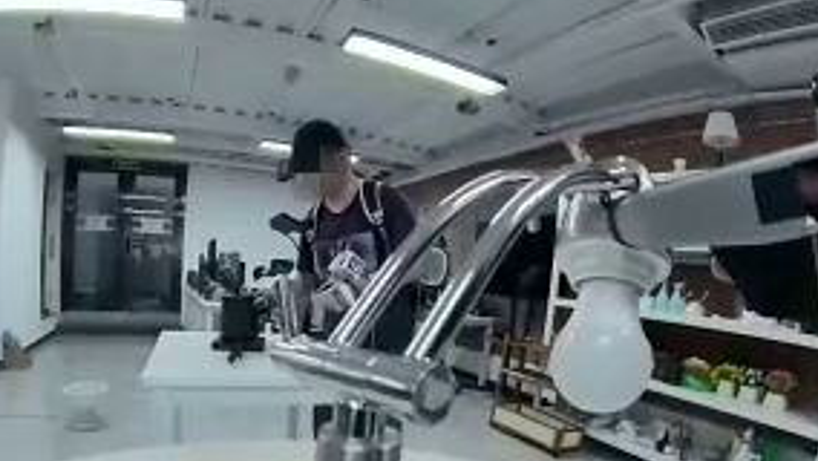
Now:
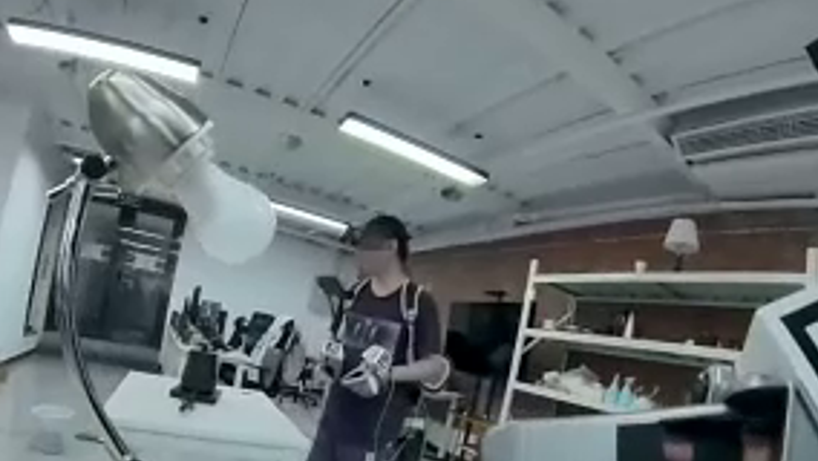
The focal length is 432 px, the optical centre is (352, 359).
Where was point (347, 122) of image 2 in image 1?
[350, 41]
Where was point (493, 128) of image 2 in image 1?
[508, 31]
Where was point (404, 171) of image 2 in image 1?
[415, 87]
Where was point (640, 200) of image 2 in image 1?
[669, 97]
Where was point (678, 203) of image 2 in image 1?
[709, 97]
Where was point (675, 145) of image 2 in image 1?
[704, 34]
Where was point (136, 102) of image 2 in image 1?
moved
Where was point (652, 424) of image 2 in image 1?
moved
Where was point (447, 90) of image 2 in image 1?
out of view
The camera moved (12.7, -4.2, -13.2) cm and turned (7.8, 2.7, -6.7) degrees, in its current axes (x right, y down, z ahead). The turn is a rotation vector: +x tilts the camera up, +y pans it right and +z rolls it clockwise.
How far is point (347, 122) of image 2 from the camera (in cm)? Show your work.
Match in image 1: (350, 41)
Lens distortion: too large to triangulate
Depth by eye ≈ 274.4 cm
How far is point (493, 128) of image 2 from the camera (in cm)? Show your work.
Match in image 1: (508, 31)
Lens distortion: too large to triangulate
Depth by eye ≈ 310.8 cm
